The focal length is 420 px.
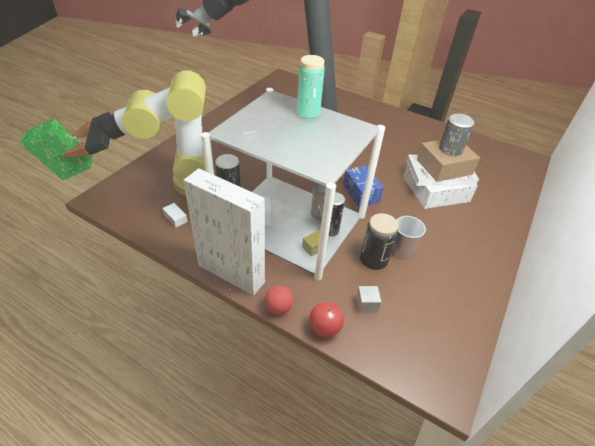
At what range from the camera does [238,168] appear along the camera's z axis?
4.301 ft

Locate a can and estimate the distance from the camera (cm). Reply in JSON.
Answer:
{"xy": [228, 169], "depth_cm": 128.3}

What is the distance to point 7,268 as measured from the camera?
7.112 ft

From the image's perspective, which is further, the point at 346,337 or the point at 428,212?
the point at 428,212

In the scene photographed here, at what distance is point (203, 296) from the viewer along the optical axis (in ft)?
6.910

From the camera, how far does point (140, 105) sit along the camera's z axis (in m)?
1.143

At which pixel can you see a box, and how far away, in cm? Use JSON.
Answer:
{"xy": [357, 185], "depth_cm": 131.8}

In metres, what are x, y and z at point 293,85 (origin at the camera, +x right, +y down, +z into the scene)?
(-0.019, -0.629, 1.913)

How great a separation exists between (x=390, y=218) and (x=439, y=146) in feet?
1.208

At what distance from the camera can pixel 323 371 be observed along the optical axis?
1.859 meters

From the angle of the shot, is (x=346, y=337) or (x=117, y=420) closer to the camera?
(x=346, y=337)

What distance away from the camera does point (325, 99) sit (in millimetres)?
1309

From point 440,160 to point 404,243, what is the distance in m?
0.318

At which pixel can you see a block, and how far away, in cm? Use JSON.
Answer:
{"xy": [175, 215], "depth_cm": 123.4}

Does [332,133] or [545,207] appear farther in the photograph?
[545,207]

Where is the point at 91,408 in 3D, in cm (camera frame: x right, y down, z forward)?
(-83.5, 75.3, 169.5)

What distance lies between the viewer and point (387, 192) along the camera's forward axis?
55.35 inches

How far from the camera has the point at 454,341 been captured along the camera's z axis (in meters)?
1.015

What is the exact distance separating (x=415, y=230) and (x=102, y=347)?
1.506m

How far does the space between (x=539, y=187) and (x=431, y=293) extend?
68.0cm
